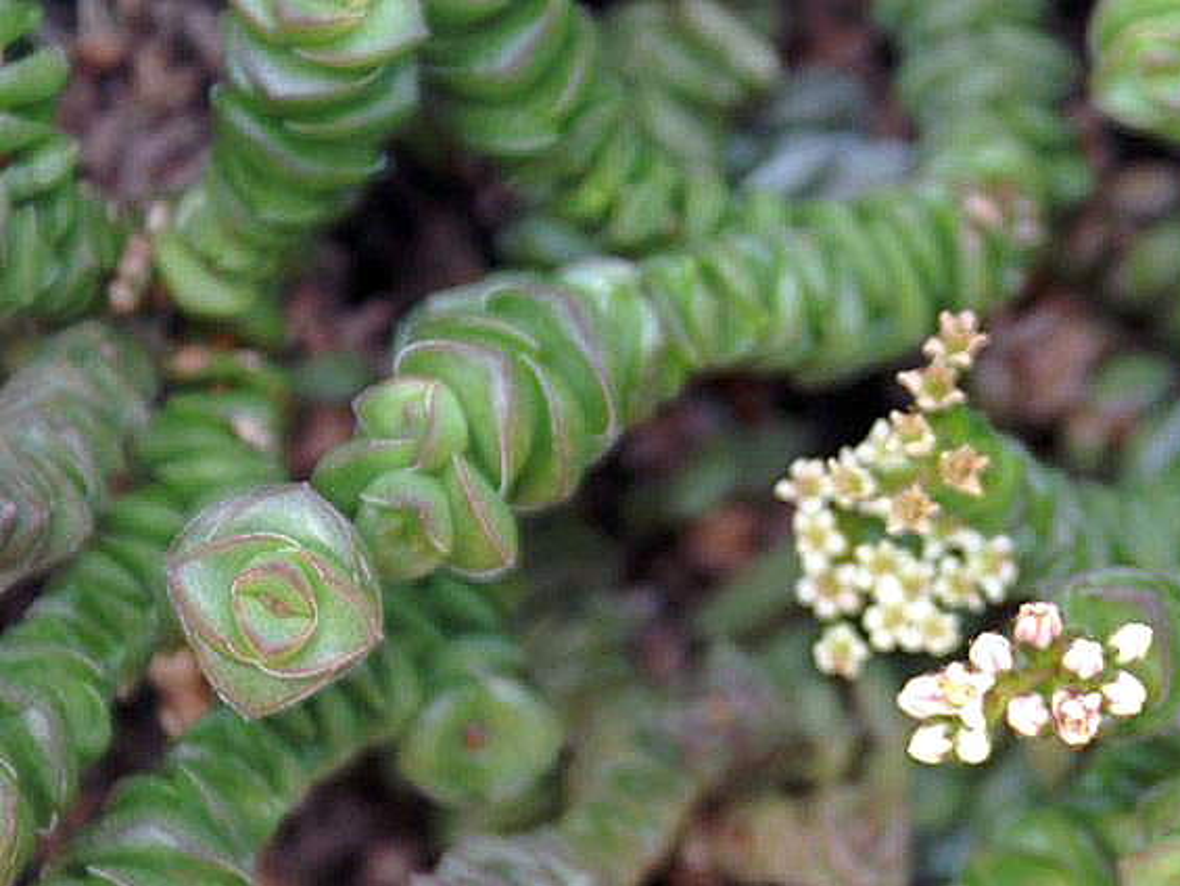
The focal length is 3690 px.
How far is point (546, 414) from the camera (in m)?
0.279
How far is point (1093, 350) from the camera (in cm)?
33.8
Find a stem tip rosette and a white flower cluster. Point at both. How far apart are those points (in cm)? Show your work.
Stem tip rosette: at (274, 596), depth ≈ 25.5 cm
White flower cluster: at (897, 525), depth ≈ 28.9 cm
Gap in the image plane ≈ 4.2 cm
Depth gap = 28.9 − 25.5 = 3.4 cm
Straight-line distance = √(gap in the image plane² + depth gap²) = √(4.2² + 3.4²) = 5.4 cm
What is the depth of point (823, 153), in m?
0.341
